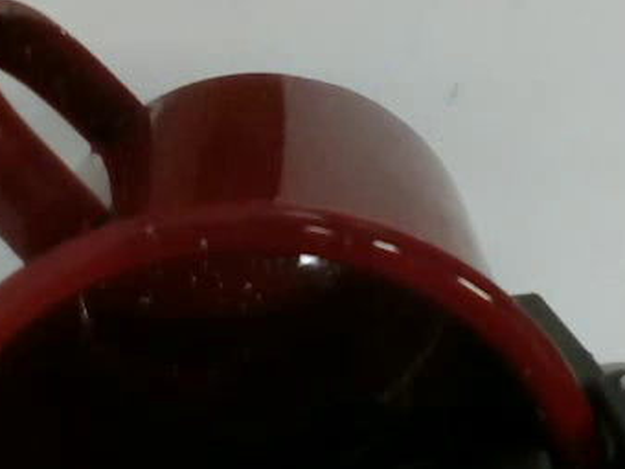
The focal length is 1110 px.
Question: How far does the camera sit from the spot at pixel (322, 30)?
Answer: ~0.360 m.

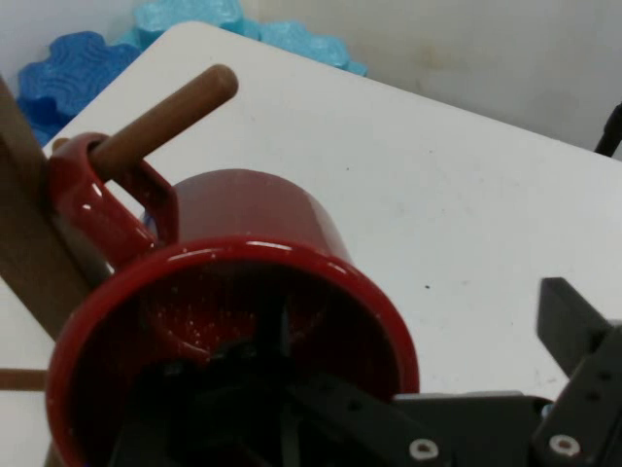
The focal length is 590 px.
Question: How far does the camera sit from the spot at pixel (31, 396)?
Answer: ~0.392 m.

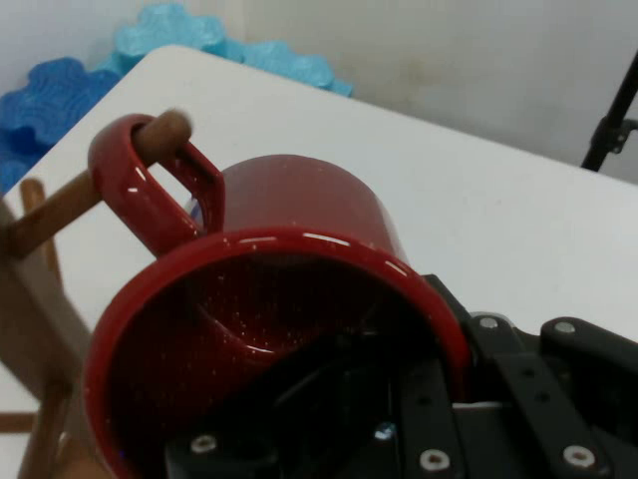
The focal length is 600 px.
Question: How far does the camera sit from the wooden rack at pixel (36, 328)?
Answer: ~0.203 m.

